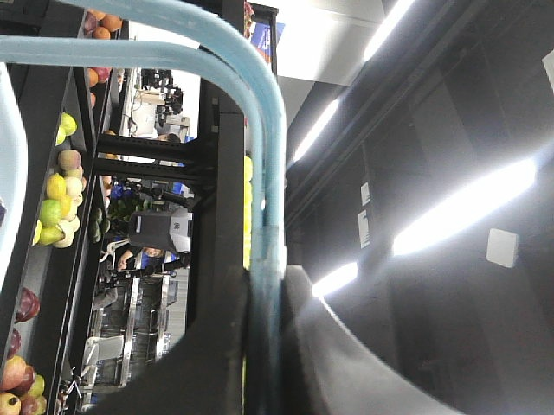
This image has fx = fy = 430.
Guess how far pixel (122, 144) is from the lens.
197.3 cm or so.

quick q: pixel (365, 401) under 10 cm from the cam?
Yep.

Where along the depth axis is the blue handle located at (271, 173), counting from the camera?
Roughly 11.9 cm from the viewpoint.

